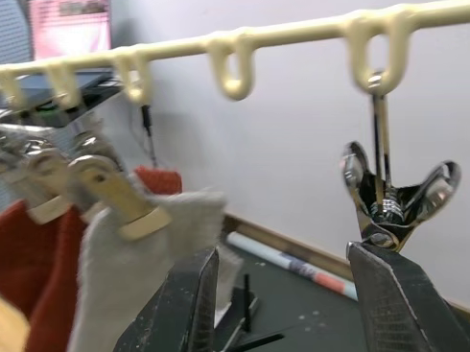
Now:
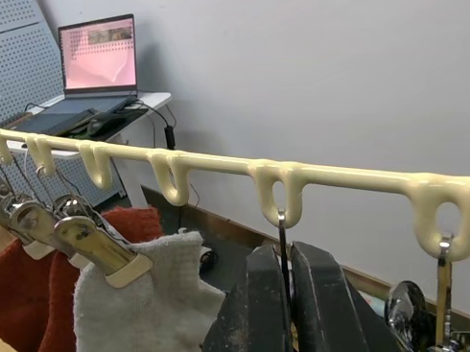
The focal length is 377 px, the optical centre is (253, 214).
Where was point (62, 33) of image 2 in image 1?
[31, 2]
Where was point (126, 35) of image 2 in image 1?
[100, 8]
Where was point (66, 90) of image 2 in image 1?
hidden
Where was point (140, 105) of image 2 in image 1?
[115, 83]
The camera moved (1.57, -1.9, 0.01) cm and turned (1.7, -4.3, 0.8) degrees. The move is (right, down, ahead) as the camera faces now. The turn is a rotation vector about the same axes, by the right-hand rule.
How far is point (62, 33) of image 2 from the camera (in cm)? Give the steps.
In image 1: (31, 2)
Lens distortion: small
Corrected for the turn = (31, 2) rotated by (-1.7, 4.3, -0.8) degrees = (68, 27)
Shift in x = 68 − 62 = 6 px, too small to triangulate
Depth by eye ≈ 129.3 cm
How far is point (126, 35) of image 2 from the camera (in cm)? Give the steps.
In image 1: (100, 8)
Lens distortion: small
Corrected for the turn = (100, 8) rotated by (-1.7, 4.3, -0.8) degrees = (131, 29)
Shift in y = 29 − 35 = -6 px, too small to triangulate
Depth by eye ≈ 114.1 cm
